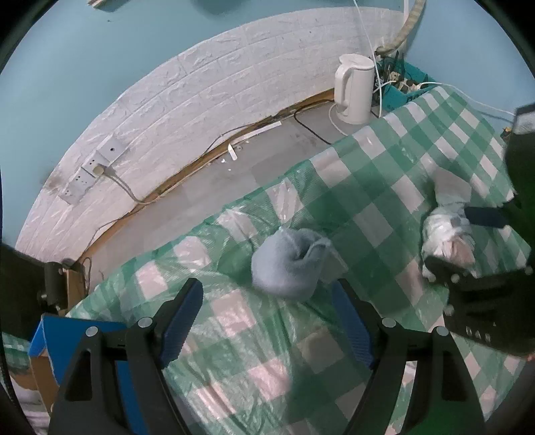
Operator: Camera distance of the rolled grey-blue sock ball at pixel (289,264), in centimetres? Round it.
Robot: 12 centimetres
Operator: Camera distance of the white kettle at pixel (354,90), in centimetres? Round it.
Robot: 52 centimetres
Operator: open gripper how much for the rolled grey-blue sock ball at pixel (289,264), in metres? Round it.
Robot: 0.05 metres
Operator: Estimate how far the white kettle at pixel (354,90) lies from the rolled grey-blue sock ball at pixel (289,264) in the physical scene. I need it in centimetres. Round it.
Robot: 67 centimetres
